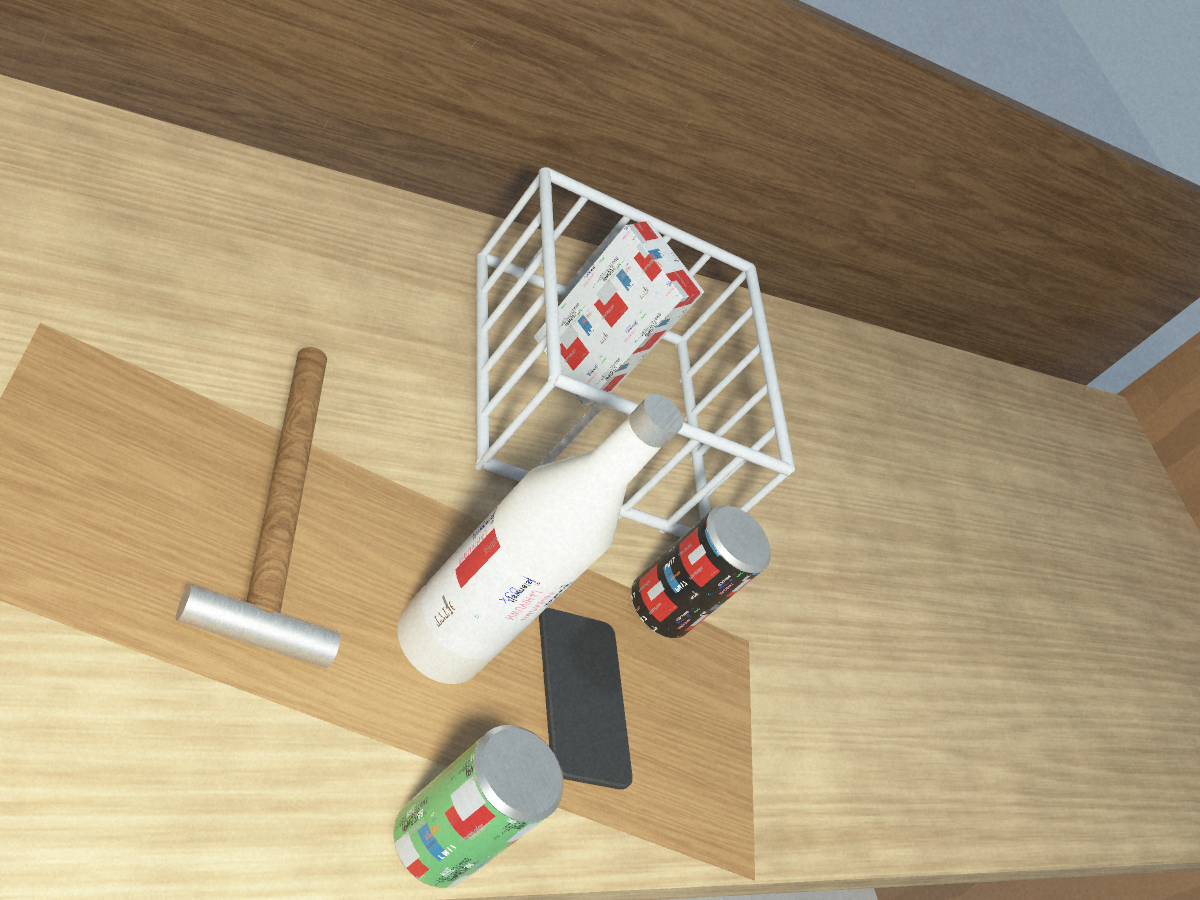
nearer item, the bottle seen at 529,550 vs the spot at 687,579	The bottle seen at 529,550.
the can seen at 478,806/the hammer seen at 275,543 farther from lens	The hammer.
sensor-to-spot at 463,46 distance	1303 mm.
measured distance the bottle seen at 529,550 to the hammer seen at 275,543	200 mm.
depth reading for the spot at 790,409	1506 mm.
